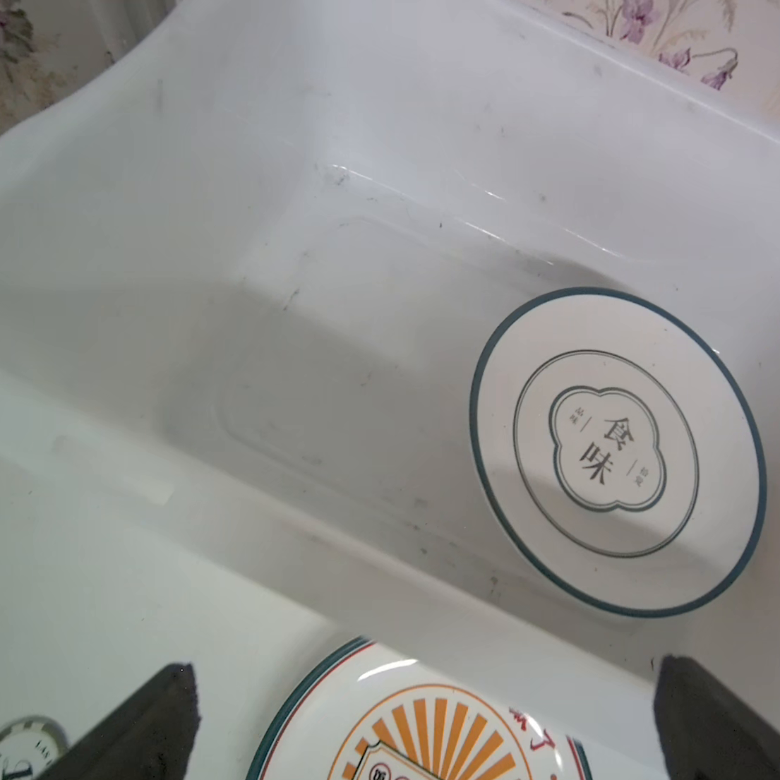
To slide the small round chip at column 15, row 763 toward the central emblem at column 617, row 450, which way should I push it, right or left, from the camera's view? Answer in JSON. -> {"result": "right"}
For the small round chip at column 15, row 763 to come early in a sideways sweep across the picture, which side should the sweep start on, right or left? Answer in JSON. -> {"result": "left"}
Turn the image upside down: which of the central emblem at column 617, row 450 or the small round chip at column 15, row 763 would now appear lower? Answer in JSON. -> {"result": "the central emblem"}
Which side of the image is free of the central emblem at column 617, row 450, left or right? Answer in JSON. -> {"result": "left"}
